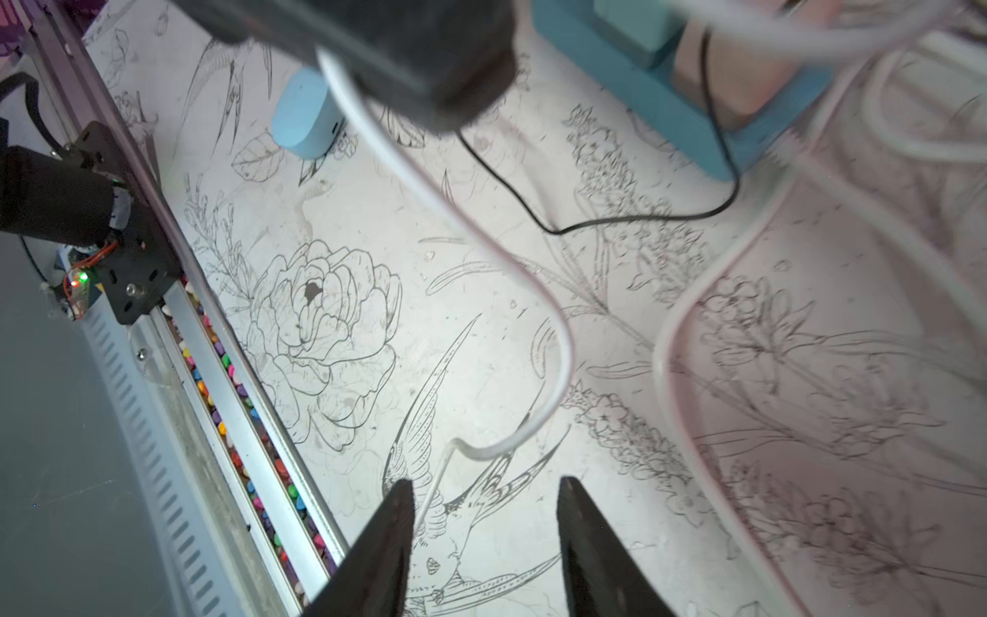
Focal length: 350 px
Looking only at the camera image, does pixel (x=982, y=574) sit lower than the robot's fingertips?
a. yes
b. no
a
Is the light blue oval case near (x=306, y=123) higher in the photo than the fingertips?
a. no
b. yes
b
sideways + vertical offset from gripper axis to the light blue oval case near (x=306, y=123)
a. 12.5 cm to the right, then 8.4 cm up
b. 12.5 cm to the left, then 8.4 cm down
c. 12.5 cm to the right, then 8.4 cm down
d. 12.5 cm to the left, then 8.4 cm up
d
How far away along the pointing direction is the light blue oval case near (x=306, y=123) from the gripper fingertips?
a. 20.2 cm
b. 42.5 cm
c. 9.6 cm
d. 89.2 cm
a
